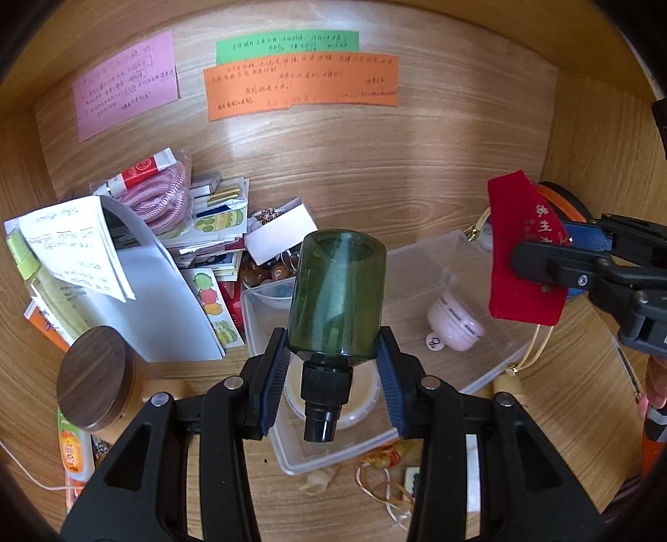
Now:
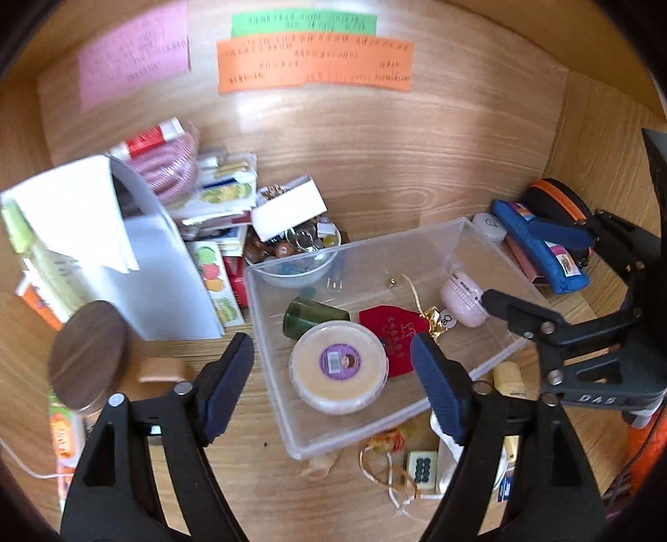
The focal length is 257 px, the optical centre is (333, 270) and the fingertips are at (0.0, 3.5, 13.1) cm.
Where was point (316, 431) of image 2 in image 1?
[312, 448]
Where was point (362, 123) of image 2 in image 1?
[351, 141]
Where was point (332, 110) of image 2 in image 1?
[321, 130]
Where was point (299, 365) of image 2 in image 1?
[293, 384]
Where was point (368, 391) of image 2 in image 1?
[361, 407]
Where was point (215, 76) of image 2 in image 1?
[204, 103]
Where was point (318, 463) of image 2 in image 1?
[315, 479]
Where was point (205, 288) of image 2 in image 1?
[204, 312]
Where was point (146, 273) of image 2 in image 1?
[145, 300]
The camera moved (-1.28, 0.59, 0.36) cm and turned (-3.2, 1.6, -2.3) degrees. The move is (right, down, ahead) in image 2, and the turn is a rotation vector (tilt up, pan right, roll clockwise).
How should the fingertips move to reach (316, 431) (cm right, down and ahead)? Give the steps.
Same point in image 1: (312, 448)
Lens distortion: too large to triangulate
Estimated depth ≈ 18.4 cm
Right of the camera ≈ -1.4 cm
Down from the camera ≈ 13.5 cm
Offset = (right, down, depth) - fingertips = (-1.4, 13.5, 18.4) - (0.0, 3.5, 13.1) = (-1.4, 10.0, 5.3) cm
Would the fingertips close on that exact spot? no
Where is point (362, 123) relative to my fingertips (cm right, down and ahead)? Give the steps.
Same point in image 1: (351, 141)
Lens distortion: too large to triangulate
Estimated depth ≈ 25.5 cm
Right of the camera ≈ 3.3 cm
Down from the camera ≈ -16.5 cm
Offset = (right, down, depth) - fingertips = (3.3, -16.5, 25.5) - (0.0, 3.5, 13.1) = (3.3, -20.0, 12.4) cm
Would the fingertips close on that exact spot? no
